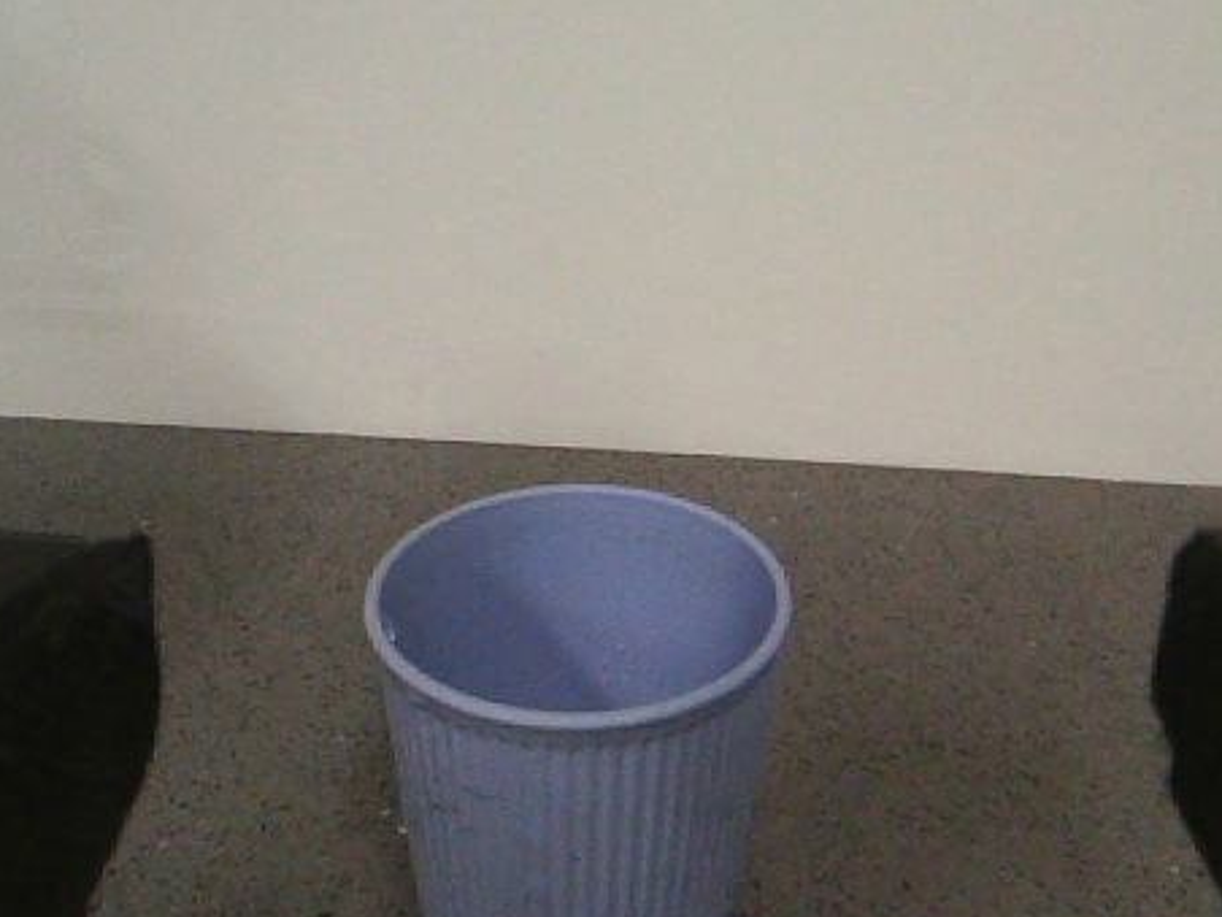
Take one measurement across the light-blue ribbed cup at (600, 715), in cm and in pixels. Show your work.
True size ≈ 7.0 cm
Edge pixels: (387, 715), (766, 715)
Apparent size = 766 - 387 = 379 px
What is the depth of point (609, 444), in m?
0.57
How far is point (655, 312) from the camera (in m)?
0.55
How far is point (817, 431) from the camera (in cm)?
56.1
